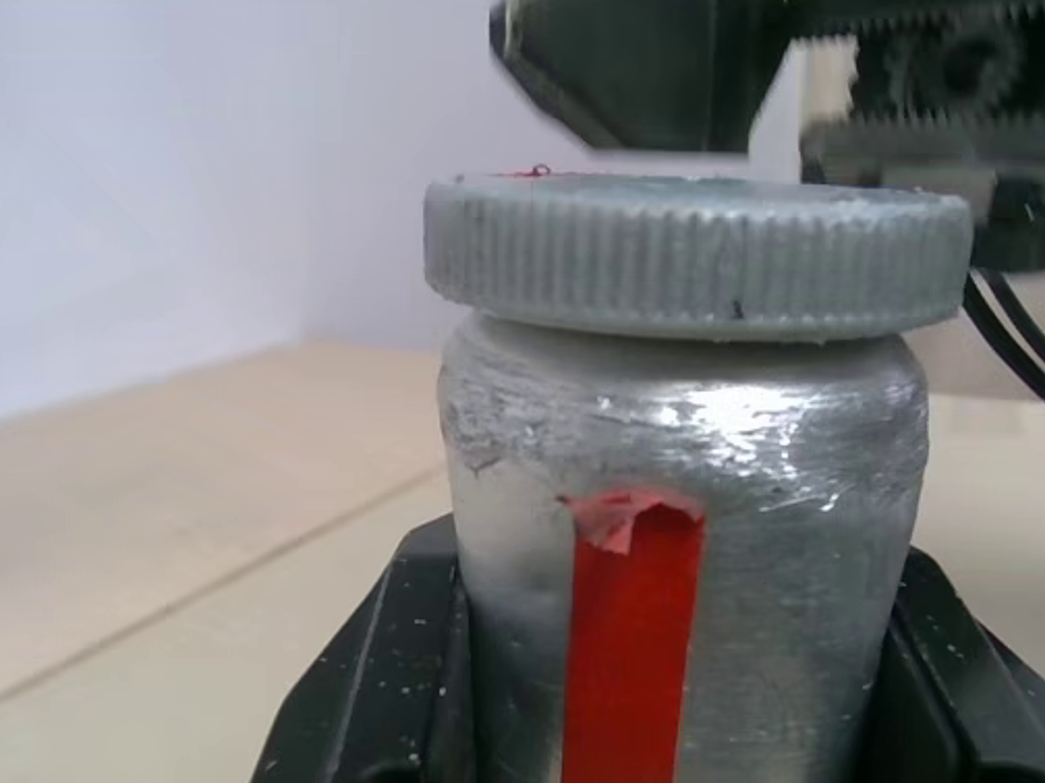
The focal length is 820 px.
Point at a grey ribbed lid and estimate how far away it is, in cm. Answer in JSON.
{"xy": [726, 259], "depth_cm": 5.6}
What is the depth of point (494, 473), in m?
0.06
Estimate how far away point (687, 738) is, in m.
0.07
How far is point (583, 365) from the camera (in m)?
0.06
